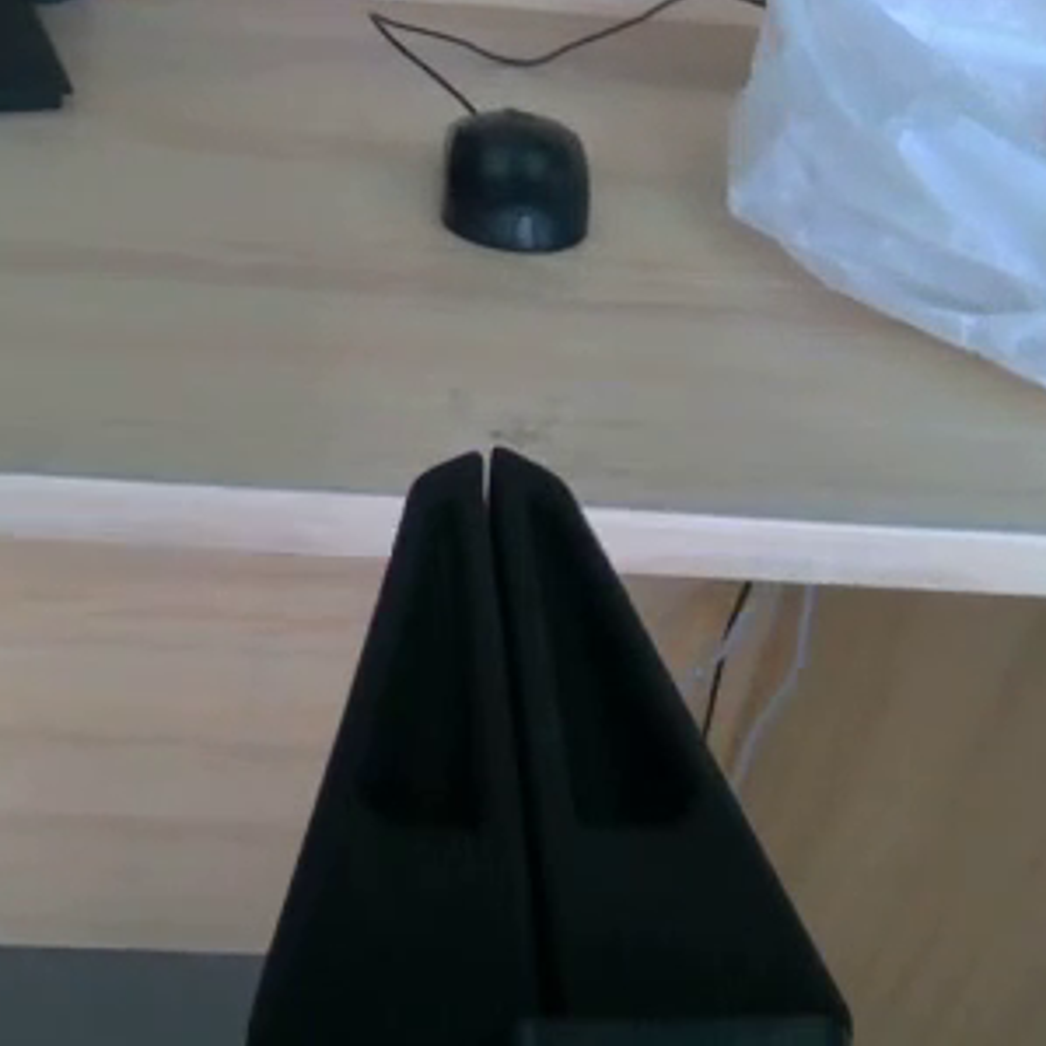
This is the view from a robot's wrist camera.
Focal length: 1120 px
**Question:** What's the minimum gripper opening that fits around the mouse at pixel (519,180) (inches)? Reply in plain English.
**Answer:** Somewhere near 2.0 in.

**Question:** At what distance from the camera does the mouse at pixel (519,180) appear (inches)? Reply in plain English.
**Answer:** Maybe 15.0 in.

